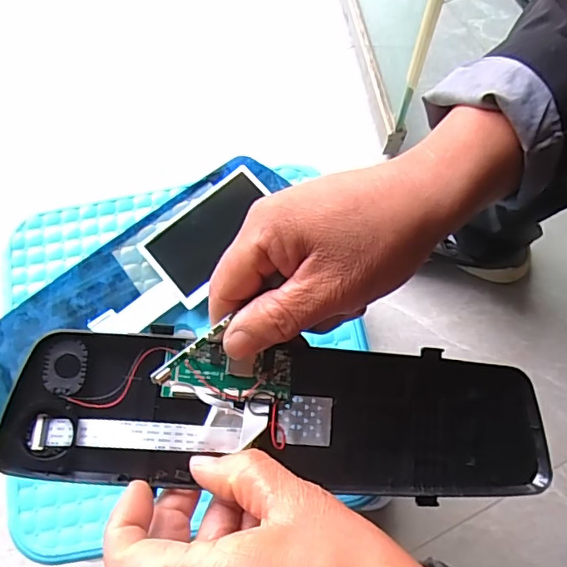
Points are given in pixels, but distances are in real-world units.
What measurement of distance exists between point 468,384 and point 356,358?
0.220 ft

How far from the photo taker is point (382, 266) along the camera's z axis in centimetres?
24.4

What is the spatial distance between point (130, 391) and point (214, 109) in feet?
4.45

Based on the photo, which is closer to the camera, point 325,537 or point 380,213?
point 325,537

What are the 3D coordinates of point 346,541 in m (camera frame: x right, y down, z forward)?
(0.025, 0.103, 0.203)

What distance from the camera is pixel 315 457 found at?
274 mm

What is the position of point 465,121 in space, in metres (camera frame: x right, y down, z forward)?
(0.090, -0.080, 0.256)

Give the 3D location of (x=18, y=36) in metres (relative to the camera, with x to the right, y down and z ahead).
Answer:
(-0.656, -0.610, 1.253)

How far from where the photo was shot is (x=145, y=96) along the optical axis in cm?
140.8

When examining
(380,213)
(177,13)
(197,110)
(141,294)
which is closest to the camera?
(380,213)

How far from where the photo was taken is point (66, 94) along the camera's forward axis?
1.36 metres

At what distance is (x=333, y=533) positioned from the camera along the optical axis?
205 millimetres

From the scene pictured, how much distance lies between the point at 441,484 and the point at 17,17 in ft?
4.65

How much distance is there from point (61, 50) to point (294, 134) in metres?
0.64

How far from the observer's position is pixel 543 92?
0.25m

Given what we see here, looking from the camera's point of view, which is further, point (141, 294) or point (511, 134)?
point (141, 294)

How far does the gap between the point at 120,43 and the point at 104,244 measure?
111.7 centimetres

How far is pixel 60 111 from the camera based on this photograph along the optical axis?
138.3 cm

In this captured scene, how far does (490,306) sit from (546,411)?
0.18m

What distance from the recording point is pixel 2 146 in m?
1.33

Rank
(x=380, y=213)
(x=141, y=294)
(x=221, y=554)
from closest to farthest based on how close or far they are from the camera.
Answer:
(x=221, y=554)
(x=380, y=213)
(x=141, y=294)

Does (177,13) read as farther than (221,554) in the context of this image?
Yes

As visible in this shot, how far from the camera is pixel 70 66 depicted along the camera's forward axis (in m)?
1.33
